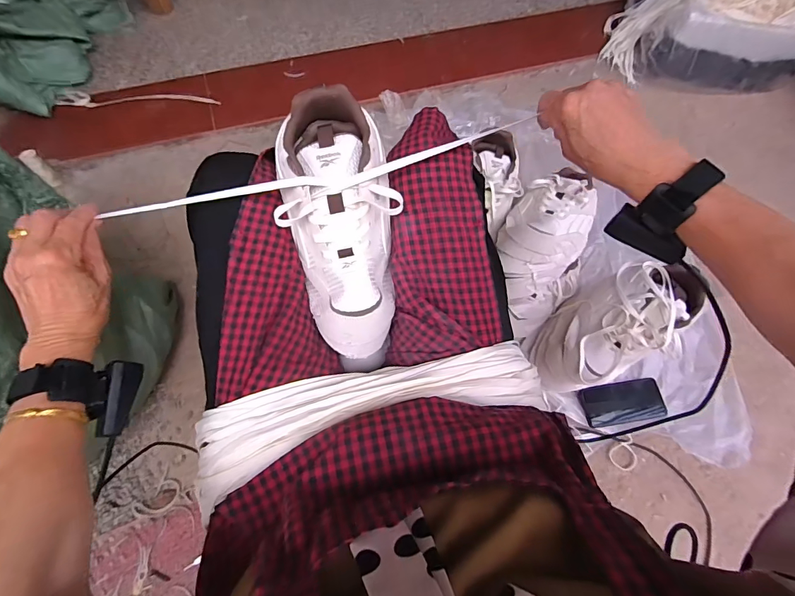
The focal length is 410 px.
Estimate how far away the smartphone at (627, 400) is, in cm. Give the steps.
Opposite edges: (582, 408), (662, 397)
Real size across the view ≈ 15.8 cm
Size in the image = √((662 − 582)² + (408 − 397)²) = 81 px
Depth = focal length × real size ÷ size in the image = 410 × 15.8 ÷ 81 = 80.0 cm
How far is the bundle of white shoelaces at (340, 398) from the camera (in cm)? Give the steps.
Opposite edges: (195, 487), (536, 369)
Real size across the view ≈ 34.4 cm
Size in the image = √((536 − 195)² + (487 − 369)²) = 361 px
Depth = focal length × real size ÷ size in the image = 410 × 34.4 ÷ 361 = 39.1 cm
